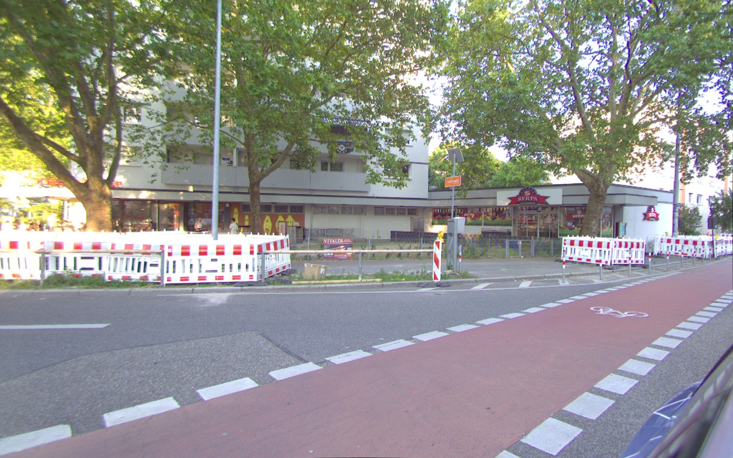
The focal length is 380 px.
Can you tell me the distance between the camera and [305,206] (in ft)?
96.4

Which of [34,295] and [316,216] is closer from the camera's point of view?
[34,295]

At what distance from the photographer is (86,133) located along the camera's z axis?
623 inches

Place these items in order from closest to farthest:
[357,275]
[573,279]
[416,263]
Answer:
[357,275], [573,279], [416,263]

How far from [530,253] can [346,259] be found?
9.65 meters

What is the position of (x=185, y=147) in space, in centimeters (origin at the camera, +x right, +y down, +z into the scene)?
(-1294, -542, 2786)

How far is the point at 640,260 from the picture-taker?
15.6m

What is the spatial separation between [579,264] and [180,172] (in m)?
24.7

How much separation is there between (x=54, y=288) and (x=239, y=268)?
4.75 meters

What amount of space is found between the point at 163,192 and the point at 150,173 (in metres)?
2.59

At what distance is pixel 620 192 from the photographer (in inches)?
890

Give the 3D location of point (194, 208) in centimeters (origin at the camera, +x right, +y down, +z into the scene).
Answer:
(-1445, -135, 3275)

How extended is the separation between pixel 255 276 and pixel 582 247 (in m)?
15.0

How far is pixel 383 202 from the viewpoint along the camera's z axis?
96.2 ft

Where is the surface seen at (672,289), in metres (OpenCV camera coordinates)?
(7.70, 1.56, 9.40)

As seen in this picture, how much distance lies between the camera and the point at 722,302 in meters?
7.66

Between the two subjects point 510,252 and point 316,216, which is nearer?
point 510,252

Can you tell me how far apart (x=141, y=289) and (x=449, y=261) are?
10632mm

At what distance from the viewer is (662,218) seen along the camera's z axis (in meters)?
29.6

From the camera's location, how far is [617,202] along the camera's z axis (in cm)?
2557

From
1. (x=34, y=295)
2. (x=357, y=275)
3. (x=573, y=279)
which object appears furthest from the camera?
(x=573, y=279)

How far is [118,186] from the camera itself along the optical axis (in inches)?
1013

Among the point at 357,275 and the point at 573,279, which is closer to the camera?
the point at 357,275
